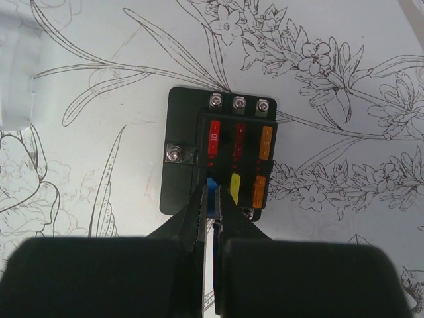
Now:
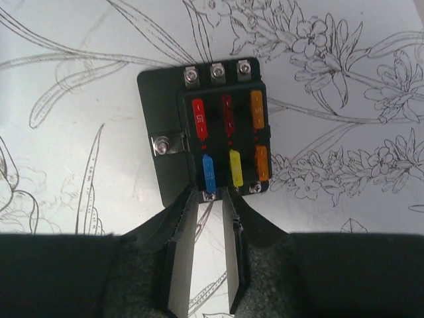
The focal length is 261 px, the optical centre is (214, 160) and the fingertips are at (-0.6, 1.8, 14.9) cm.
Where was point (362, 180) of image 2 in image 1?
[367, 195]
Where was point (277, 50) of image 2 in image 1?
[283, 67]
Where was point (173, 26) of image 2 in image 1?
[192, 44]
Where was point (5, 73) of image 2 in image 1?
[47, 78]
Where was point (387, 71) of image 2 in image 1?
[390, 90]
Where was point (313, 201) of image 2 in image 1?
[318, 213]
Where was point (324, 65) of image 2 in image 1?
[328, 82]
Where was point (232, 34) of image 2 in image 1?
[243, 52]
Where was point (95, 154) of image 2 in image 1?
[115, 153]
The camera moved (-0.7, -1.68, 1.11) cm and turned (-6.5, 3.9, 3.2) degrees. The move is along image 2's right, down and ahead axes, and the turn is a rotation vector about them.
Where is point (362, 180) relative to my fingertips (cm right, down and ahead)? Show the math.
Match in image 1: (367, 195)
Lens distortion: small
Corrected for the turn = (367, 195) rotated by (6.5, -3.9, -3.2) degrees = (344, 157)
Disparity in y = 157 - 180 = -23 px
Pixels from centre = 157 - 160 = -3 px
Depth = (focal length · move down - pixels from centre · move ahead) / disparity = (261 · (-1.68) - (-3) · 1.11) / (-23) = (-438.48 - (-3.33)) / (-23) = -435.15 / (-23) = 18.9 cm
Right of the camera = (x - centre x) · depth / focal length = (362 - 214) · 18.9 / 261 = 10.7 cm
Down from the camera = (y - centre y) · depth / focal length = (180 - 160) · 18.9 / 261 = 1.4 cm
From the fingertips = (right, down, depth) - fingertips = (10.7, 1.4, 18.9) - (-0.6, 1.8, 14.9) = (11.3, -0.4, 4.0) cm
Would closing now pinch that exact spot? no
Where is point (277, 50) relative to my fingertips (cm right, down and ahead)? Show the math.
Match in image 1: (283, 67)
Lens distortion: small
Corrected for the turn = (283, 67) rotated by (6.5, -3.9, -3.2) degrees = (261, 30)
Disparity in y = 30 - 50 = -20 px
Pixels from centre = 30 - 160 = -130 px
Depth = (focal length · move down - pixels from centre · move ahead) / disparity = (261 · (-1.68) - (-130) · 1.11) / (-20) = (-438.48 - (-144.3)) / (-20) = -294.18 / (-20) = 14.7 cm
Right of the camera = (x - centre x) · depth / focal length = (277 - 214) · 14.7 / 261 = 3.5 cm
Down from the camera = (y - centre y) · depth / focal length = (50 - 160) · 14.7 / 261 = -6.2 cm
From the fingertips = (right, down, depth) - fingertips = (3.5, -6.2, 14.7) - (-0.6, 1.8, 14.9) = (4.1, -8.0, -0.2) cm
Would closing now pinch that exact spot? no
